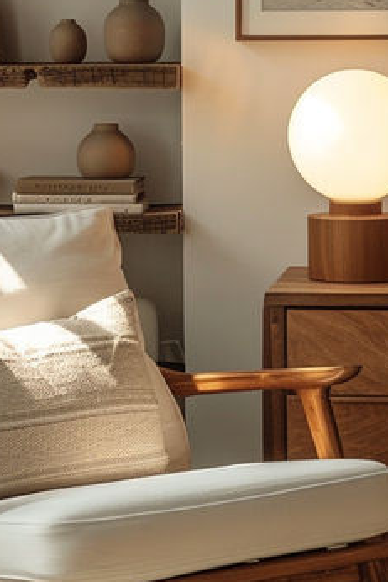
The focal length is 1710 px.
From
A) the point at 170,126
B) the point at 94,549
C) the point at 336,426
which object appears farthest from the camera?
the point at 170,126

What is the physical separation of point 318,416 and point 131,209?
0.85m

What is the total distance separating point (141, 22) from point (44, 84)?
0.27 meters

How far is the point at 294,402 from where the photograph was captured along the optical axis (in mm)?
3521

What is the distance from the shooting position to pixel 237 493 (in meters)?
2.88

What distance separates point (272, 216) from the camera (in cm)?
398

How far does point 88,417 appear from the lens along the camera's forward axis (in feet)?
10.3

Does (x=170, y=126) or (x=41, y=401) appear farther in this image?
(x=170, y=126)

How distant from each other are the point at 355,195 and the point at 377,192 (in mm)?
48

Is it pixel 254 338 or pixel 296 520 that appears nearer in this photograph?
pixel 296 520

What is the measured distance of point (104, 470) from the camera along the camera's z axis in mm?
3155

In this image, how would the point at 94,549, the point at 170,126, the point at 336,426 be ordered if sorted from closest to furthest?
the point at 94,549
the point at 336,426
the point at 170,126

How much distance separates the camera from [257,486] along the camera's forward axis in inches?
115

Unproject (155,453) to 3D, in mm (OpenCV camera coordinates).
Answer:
(-73, 306, 3228)

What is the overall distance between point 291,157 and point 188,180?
0.80 ft

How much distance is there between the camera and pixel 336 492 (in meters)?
2.96

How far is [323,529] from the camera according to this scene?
295cm

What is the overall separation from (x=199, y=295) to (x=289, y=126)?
1.60 ft

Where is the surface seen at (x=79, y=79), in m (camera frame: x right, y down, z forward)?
(-0.26, -0.48, 3.91)

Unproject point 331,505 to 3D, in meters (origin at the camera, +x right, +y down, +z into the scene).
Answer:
(0.24, 0.37, 2.95)

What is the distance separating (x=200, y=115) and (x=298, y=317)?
0.68 meters

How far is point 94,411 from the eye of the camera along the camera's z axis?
3154mm
